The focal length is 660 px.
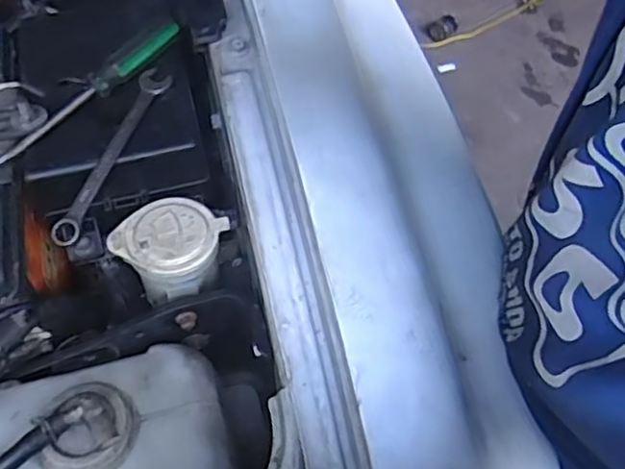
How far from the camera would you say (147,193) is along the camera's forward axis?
0.484m

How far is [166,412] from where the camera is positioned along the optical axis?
403 millimetres

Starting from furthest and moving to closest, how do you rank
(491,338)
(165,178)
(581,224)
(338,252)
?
(165,178) → (491,338) → (338,252) → (581,224)

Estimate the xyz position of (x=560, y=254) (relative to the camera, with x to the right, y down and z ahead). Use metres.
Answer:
(0.132, 0.010, 0.353)

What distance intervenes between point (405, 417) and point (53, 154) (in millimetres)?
295

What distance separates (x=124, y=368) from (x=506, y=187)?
1541 mm

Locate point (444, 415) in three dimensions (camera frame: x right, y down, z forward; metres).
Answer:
(0.071, 0.098, 0.358)

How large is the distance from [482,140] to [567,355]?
1.505 m

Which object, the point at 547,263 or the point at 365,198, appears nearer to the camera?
the point at 547,263

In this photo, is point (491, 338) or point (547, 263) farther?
point (491, 338)

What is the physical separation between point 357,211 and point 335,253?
0.033m

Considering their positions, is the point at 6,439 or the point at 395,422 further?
the point at 6,439

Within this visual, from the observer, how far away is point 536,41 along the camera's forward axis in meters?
2.033

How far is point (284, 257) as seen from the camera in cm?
41.0

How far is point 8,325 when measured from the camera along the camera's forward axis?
0.417 meters

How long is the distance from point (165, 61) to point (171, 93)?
0.027 metres

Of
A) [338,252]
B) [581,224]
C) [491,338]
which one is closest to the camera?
[581,224]

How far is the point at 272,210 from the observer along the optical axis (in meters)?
0.422

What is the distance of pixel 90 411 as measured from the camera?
37.2cm

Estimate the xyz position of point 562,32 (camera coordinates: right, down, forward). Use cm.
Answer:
(77.4, -62.8, 205.3)

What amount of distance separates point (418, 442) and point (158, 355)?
17.3 centimetres

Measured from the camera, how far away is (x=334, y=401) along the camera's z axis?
1.227ft

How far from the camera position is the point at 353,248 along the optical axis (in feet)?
1.271
